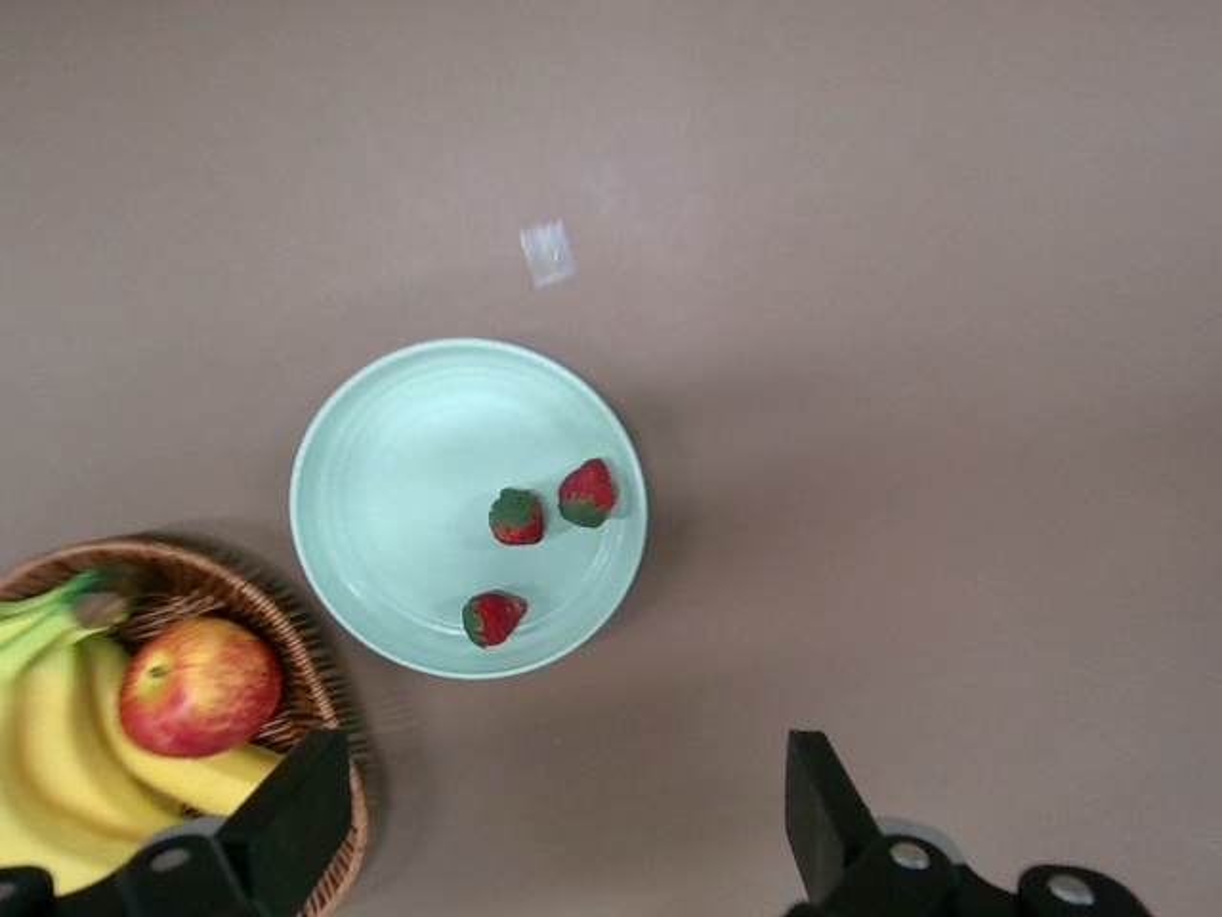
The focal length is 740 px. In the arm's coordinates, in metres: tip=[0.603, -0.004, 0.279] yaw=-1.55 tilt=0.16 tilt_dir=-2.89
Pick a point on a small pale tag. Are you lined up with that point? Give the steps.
Small pale tag: at (550, 253)
Where the gripper would land: (581, 467)
Error right in the picture ≈ -0.014 m
Error up in the picture ≈ 0.116 m
Picture right, in the arm's axes = (cos(yaw), sin(yaw)) = (cos(-1.55), sin(-1.55)) = (0.021, -1.000)
Picture up, in the arm's axes = (-sin(yaw), cos(yaw)) = (1.000, 0.021)
Move = error right · picture right + error up · picture up = -0.014 · (0.021, -1.000) + 0.116 · (1.000, 0.021) = (0.116, 0.016) m
Target = tip + move = (0.603, -0.004) + (0.116, 0.016) = (0.719, 0.012) m
Distance to move = √(0.116² + 0.016²) = 0.117 m
Lined up (within 0.02 m)? 0.117 ≥ 0.02, so no
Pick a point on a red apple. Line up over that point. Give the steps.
Red apple: at (197, 688)
Where the gripper would land: (581, 467)
Error right in the picture ≈ -0.200 m
Error up in the picture ≈ -0.099 m
Picture right, in the arm's axes = (cos(yaw), sin(yaw)) = (cos(-1.55), sin(-1.55)) = (0.021, -1.000)
Picture up, in the arm's axes = (-sin(yaw), cos(yaw)) = (1.000, 0.021)
Move = error right · picture right + error up · picture up = -0.200 · (0.021, -1.000) + (-0.099) · (1.000, 0.021) = (-0.103, 0.198) m
Target = tip + move = (0.603, -0.004) + (-0.103, 0.198) = (0.500, 0.194) m
Distance to move = √((-0.103)² + 0.198²) = 0.223 m
Lined up before moving (within 0.02 m)? 0.223 ≥ 0.02, so no
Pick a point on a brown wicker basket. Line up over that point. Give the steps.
Brown wicker basket: at (230, 581)
Where the gripper would land: (581, 467)
Error right in the picture ≈ -0.195 m
Error up in the picture ≈ -0.056 m
Picture right, in the arm's axes = (cos(yaw), sin(yaw)) = (cos(-1.55), sin(-1.55)) = (0.021, -1.000)
Picture up, in the arm's axes = (-sin(yaw), cos(yaw)) = (1.000, 0.021)
Move = error right · picture right + error up · picture up = -0.195 · (0.021, -1.000) + (-0.056) · (1.000, 0.021) = (-0.060, 0.194) m
Target = tip + move = (0.603, -0.004) + (-0.060, 0.194) = (0.543, 0.190) m
Distance to move = √((-0.060)² + 0.194²) = 0.203 m
Lined up before moving (within 0.02 m)? 0.203 ≥ 0.02, so no
